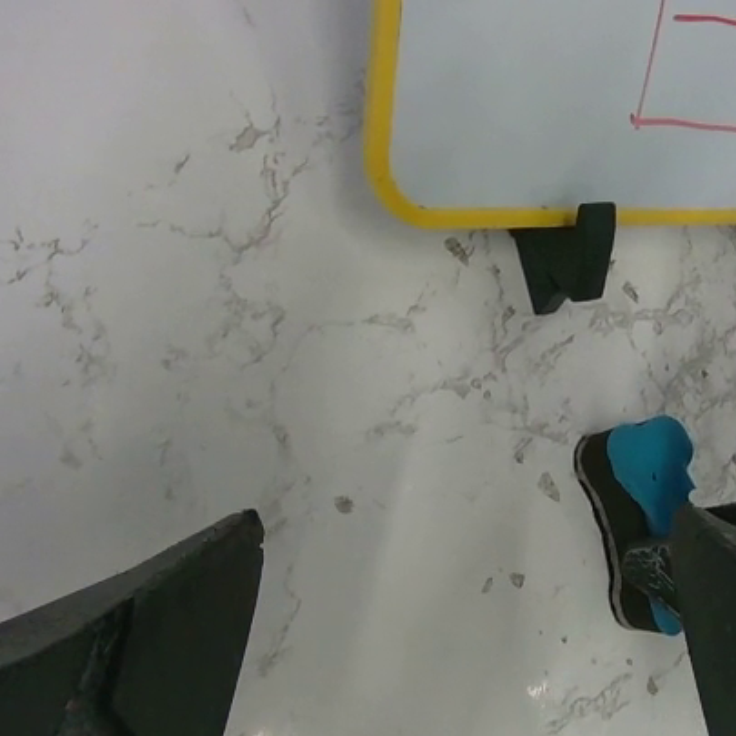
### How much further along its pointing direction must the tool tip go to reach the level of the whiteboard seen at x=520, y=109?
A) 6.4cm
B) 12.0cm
B

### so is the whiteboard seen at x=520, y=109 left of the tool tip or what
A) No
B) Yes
A

